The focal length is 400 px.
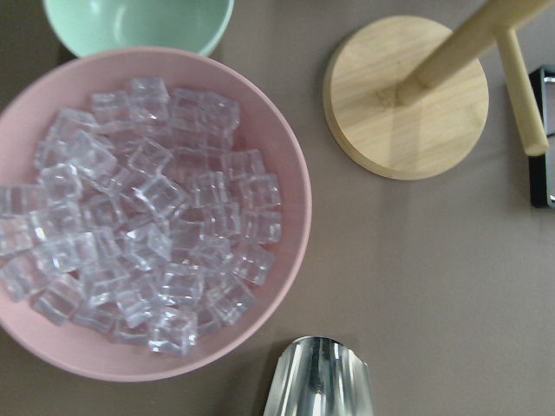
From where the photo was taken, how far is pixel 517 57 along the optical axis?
0.774ft

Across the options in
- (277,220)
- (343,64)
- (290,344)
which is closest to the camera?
(277,220)

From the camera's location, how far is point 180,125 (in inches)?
13.09

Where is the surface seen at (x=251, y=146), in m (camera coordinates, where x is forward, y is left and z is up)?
(0.340, 0.023, 0.052)

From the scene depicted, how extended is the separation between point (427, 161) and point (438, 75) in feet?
0.32

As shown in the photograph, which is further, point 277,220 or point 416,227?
point 416,227

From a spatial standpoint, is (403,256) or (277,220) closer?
(277,220)

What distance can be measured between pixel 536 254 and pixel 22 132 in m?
0.49

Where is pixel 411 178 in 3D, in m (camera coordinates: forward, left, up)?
(0.405, -0.134, 0.028)

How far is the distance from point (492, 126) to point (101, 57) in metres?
0.38

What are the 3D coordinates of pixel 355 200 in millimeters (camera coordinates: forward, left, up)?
(401, -77, 6)

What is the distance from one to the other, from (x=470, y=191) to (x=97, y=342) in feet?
1.22

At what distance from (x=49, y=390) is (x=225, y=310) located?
17.3cm

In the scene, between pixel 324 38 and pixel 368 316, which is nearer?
pixel 368 316

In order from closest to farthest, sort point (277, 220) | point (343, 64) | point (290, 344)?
point (277, 220) → point (290, 344) → point (343, 64)

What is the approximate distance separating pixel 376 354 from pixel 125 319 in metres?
0.23

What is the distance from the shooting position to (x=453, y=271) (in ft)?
1.33

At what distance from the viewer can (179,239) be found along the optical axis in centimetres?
33.4

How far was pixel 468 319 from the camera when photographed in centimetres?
40.4

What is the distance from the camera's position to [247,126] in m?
0.33

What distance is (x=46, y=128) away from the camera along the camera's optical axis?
11.90 inches

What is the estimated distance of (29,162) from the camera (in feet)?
0.98

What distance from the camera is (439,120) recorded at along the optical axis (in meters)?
0.40
